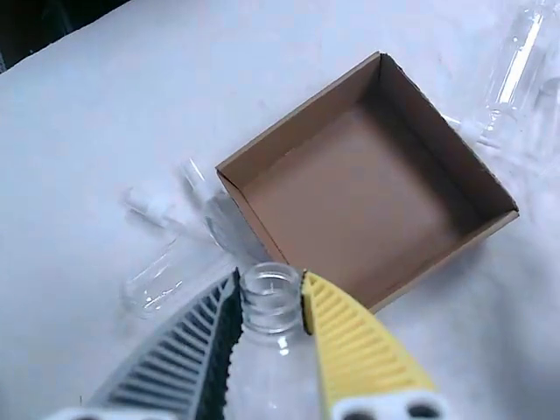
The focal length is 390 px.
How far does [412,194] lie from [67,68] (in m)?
0.364

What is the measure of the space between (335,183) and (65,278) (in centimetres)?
25.9

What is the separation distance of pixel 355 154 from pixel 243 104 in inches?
4.53

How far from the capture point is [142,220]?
0.361 metres

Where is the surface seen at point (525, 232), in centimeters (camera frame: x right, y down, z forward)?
(19.1, 1.6, 31.0)

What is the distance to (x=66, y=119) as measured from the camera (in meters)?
0.397

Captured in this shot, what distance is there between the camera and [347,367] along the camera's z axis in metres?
0.089

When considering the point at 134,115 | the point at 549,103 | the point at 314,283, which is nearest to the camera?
the point at 314,283

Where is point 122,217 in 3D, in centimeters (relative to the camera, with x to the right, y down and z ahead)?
(-14.6, 0.5, 36.5)

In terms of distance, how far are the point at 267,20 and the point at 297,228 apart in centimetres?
20.7

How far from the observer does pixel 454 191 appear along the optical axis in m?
0.325

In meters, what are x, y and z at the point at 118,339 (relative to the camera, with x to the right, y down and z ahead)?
(-0.140, 0.111, 0.343)

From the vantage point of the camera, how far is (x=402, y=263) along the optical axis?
32.0 centimetres

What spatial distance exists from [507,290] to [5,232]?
44.6 cm

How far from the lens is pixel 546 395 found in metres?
0.286

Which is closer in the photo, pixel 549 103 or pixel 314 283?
pixel 314 283

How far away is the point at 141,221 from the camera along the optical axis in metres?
0.361

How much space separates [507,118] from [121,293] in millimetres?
361

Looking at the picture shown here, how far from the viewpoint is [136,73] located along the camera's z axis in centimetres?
39.5

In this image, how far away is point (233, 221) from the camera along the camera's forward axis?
347 millimetres

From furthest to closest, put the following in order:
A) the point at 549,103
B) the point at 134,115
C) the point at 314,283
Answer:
the point at 134,115, the point at 549,103, the point at 314,283

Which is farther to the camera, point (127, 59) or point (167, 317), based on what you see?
point (127, 59)
